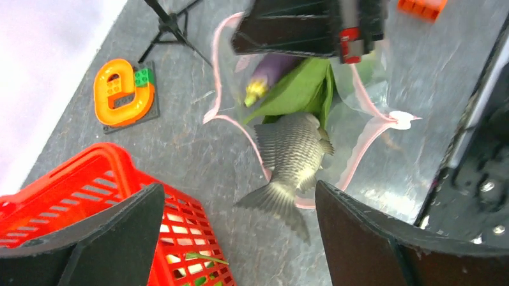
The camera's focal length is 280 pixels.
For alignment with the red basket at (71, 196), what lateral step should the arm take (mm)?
Left: 182 mm.
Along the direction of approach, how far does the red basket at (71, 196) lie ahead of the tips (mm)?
73 mm.
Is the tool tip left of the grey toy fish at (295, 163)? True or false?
True.
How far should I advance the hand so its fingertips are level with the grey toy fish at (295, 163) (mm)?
49 mm.
